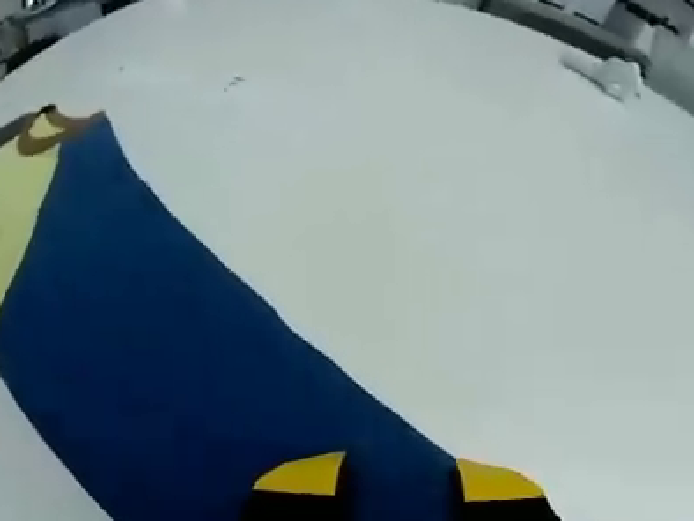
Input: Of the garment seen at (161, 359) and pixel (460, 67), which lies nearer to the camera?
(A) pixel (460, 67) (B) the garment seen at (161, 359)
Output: (B) the garment seen at (161, 359)
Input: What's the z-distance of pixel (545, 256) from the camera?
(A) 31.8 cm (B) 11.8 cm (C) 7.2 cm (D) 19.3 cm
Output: (D) 19.3 cm
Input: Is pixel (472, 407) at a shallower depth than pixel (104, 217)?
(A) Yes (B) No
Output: (A) Yes
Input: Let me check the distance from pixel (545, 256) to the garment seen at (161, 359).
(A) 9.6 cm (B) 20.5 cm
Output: (B) 20.5 cm
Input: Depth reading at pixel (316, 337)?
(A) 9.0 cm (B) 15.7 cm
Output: (B) 15.7 cm
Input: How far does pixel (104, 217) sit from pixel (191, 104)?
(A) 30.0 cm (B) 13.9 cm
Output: (B) 13.9 cm
